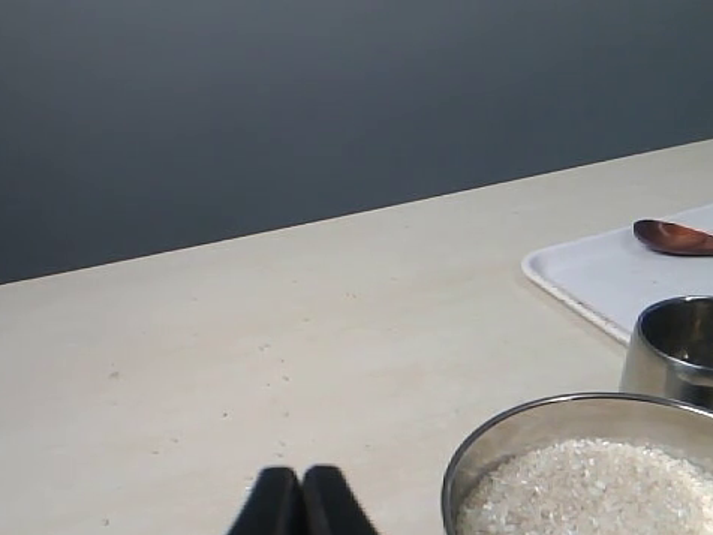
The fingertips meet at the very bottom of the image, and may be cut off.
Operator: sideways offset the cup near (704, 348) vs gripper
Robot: Right 22.0 centimetres.
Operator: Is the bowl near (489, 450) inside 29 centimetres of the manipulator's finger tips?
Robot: Yes.
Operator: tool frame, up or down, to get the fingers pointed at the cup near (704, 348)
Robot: Down.
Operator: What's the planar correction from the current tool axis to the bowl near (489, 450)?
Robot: Right 8.2 centimetres; down 8.6 centimetres.
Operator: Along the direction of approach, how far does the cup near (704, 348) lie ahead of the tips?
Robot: 26.8 centimetres.
